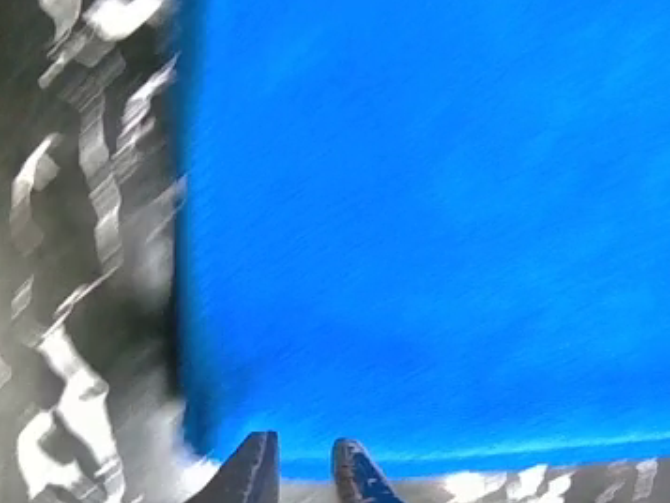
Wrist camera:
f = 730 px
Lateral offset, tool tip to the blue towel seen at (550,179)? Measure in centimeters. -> 8.0 right
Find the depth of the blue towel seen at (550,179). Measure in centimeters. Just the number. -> 24.5
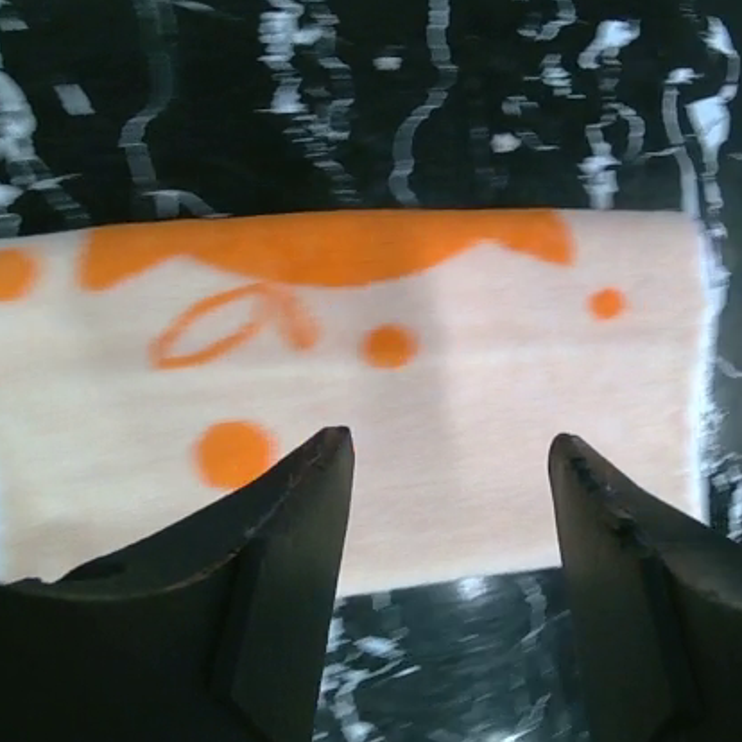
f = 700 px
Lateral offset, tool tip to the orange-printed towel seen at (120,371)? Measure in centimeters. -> 10.4 left
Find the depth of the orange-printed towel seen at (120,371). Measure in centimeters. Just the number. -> 21.6
